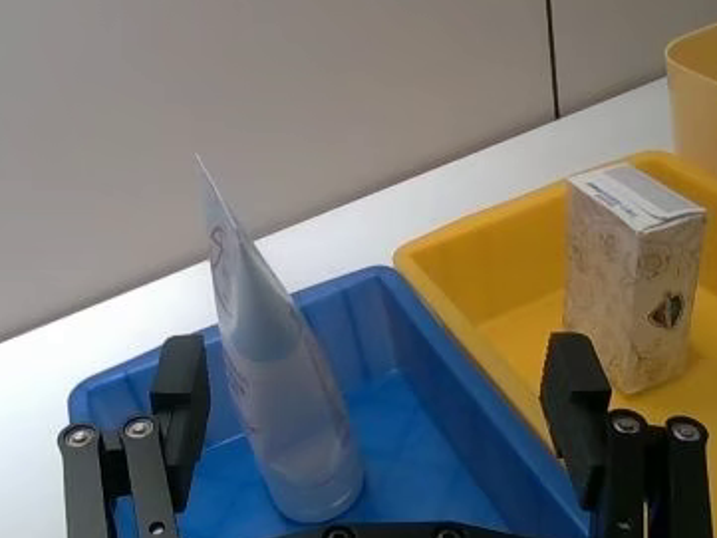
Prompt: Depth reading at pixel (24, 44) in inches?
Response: Looks like 18.4 in.

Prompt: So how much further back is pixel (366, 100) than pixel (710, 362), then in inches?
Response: 7.8 in.

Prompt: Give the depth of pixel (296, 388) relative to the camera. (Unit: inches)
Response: I'd estimate 11.9 in.

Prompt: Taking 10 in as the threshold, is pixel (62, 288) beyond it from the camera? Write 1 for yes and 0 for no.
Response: 1

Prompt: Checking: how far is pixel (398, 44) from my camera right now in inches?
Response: It's roughly 23.4 in from the lens.

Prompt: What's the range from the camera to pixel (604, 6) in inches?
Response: About 26.4 in from the camera.

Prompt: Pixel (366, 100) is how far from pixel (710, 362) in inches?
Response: roughly 12.6 in

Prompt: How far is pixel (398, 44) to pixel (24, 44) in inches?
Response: Somewhere around 10.5 in.

